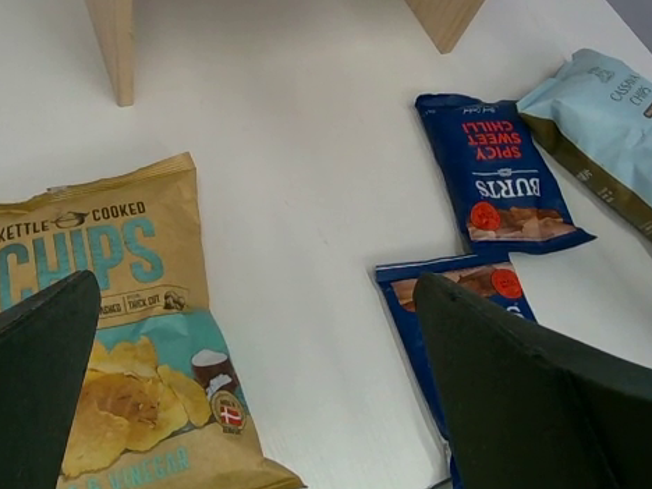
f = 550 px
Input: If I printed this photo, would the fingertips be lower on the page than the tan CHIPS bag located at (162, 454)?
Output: Nope
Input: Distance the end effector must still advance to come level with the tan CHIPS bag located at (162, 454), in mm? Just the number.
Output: 19
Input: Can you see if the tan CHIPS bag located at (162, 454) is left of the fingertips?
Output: Yep
